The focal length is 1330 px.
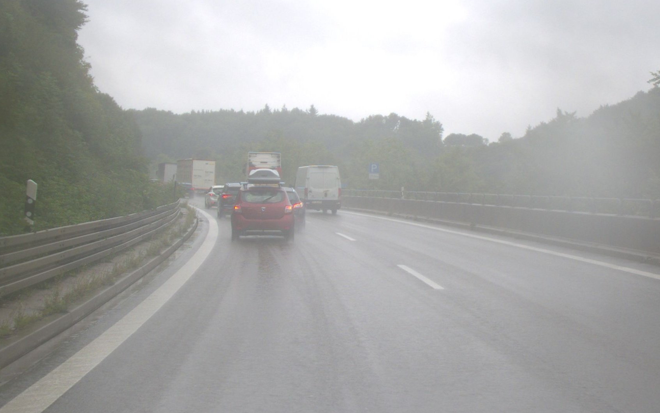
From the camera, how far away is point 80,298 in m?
15.8

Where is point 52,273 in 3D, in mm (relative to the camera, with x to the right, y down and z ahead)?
(-3391, 812, 16337)

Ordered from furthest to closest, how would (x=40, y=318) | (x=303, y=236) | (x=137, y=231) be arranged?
(x=303, y=236), (x=137, y=231), (x=40, y=318)

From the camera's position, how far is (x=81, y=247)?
19.7m

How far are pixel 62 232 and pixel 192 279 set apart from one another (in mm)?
5257

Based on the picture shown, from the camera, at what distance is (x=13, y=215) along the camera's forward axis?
53.8 feet

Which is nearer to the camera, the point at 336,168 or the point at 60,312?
the point at 60,312

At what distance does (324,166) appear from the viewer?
227 ft

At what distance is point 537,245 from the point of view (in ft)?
112

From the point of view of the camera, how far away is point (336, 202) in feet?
227

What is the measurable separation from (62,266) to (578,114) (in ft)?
195

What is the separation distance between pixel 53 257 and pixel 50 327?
5.57m

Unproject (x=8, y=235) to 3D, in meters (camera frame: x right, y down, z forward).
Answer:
(-3.60, 0.32, 14.98)

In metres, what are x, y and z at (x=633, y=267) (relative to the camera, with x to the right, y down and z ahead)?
(5.76, 1.14, 25.31)

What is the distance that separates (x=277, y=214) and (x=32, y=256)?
1916 cm

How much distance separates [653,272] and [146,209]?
11.3 metres

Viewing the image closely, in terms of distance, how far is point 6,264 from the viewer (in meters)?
16.4

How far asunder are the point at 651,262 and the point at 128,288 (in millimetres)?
12001

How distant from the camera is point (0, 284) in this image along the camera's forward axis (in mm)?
14031

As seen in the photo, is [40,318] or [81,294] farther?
[81,294]

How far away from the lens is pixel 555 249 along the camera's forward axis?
32061 mm

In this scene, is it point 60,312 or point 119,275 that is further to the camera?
point 119,275

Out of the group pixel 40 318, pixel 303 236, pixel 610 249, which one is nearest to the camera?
pixel 40 318
